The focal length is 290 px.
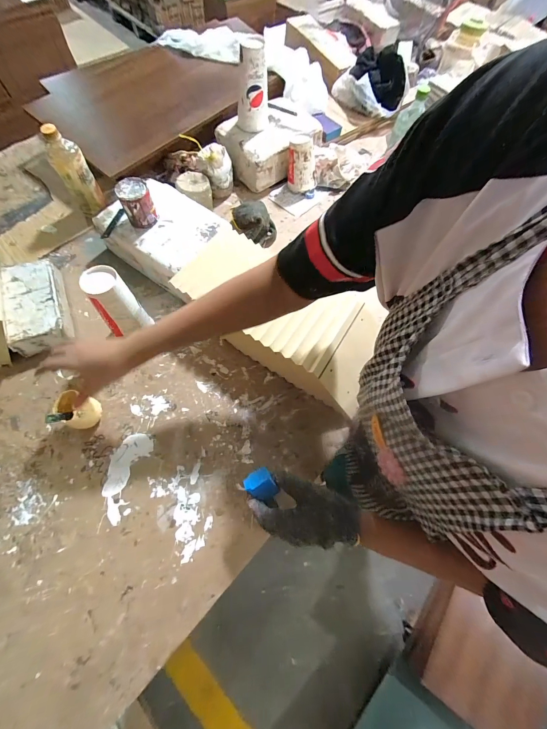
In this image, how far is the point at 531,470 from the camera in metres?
0.194

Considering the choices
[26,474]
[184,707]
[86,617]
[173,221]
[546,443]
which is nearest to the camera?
[546,443]

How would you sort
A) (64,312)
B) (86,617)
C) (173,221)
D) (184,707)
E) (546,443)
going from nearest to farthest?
(546,443) < (86,617) < (64,312) < (173,221) < (184,707)

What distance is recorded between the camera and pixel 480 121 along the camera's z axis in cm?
18.9

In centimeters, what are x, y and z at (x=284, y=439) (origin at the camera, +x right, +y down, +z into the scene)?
(1.9, 14.3, 55.1)

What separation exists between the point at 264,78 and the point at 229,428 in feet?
2.795

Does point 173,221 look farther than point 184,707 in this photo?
No

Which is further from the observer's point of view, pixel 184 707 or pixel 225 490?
pixel 184 707

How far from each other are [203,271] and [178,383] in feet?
0.782

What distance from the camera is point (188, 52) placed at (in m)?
0.917

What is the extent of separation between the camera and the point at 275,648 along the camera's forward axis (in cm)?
104.6

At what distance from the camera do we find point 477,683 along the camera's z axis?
953 millimetres

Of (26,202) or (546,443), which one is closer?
(546,443)

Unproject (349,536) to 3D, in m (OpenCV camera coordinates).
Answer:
(0.102, 0.232, 0.397)

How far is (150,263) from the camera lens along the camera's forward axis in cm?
61.9

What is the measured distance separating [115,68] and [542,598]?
137.2cm

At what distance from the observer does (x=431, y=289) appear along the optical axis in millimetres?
264

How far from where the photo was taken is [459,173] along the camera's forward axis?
8.08 inches

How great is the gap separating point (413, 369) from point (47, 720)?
641 millimetres

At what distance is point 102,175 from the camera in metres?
0.744

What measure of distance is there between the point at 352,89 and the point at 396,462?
1.197 metres

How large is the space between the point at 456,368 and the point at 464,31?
4.296 feet

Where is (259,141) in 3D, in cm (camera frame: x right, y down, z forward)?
(-4.2, -62.1, 78.6)
